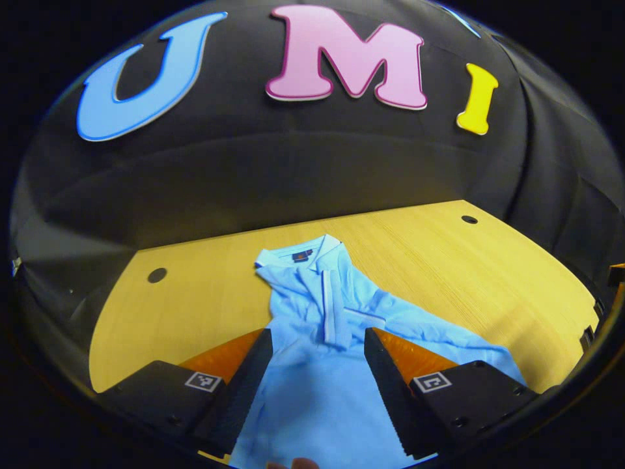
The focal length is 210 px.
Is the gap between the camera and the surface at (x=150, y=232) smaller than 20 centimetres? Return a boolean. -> false
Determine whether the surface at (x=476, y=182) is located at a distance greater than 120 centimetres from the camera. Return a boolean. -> false
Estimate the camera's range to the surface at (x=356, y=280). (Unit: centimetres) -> 30.9 centimetres
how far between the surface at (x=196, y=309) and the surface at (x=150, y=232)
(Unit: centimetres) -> 26.3 centimetres
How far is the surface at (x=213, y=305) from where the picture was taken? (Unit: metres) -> 0.282 metres
